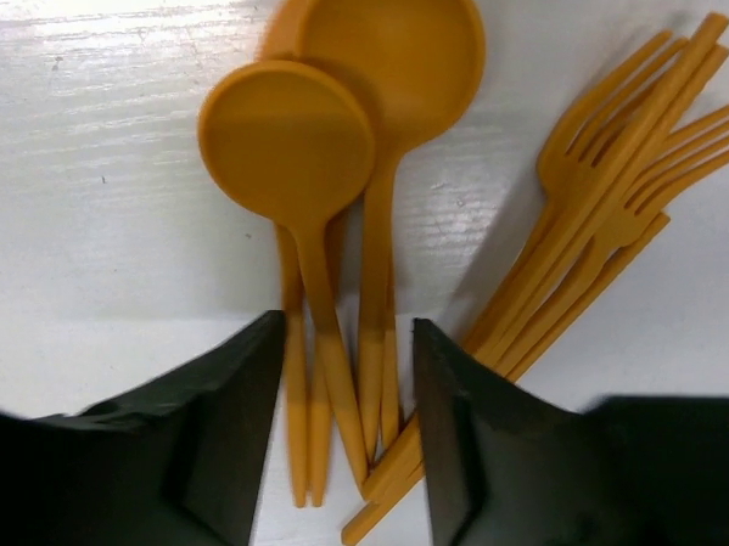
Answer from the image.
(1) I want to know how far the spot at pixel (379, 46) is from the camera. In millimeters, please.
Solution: Its depth is about 106 millimeters.
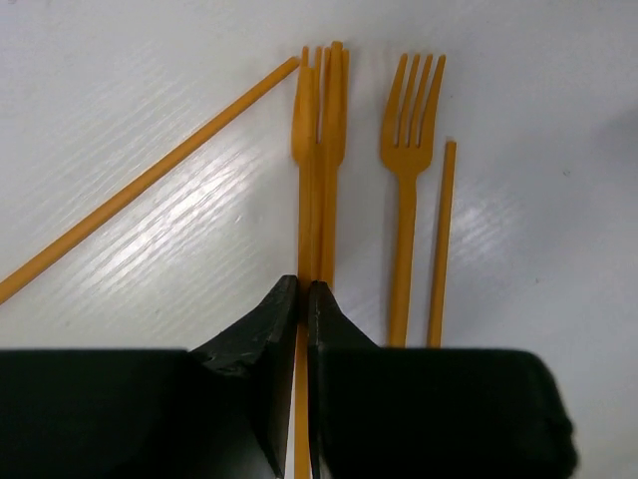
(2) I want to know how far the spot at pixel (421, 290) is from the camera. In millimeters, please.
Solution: Its depth is about 185 millimeters.
